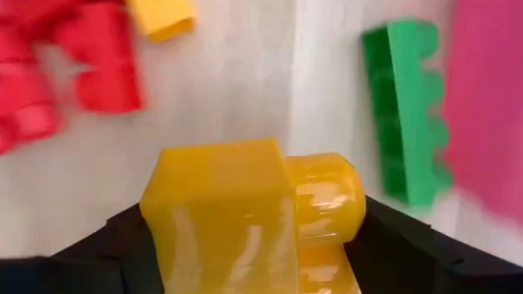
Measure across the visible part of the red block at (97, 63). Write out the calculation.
True span: about 6.1 cm
Edge pixels: (86, 5), (107, 112)
Span in pixels = sqrt((107 - 86)^2 + (112 - 5)^2) = 109 px
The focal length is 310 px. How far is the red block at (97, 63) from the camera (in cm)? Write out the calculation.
Distance from the camera = focal length * true span / span in pixels = 310 * 6.1 / 109 = 17.3 cm
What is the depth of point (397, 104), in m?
0.20
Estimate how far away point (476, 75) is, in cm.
21.1
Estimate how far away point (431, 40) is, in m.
0.20
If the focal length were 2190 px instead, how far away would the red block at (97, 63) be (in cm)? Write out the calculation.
Distance from the camera = focal length * true span / span in pixels = 2190 * 6.1 / 109 = 122.6 cm
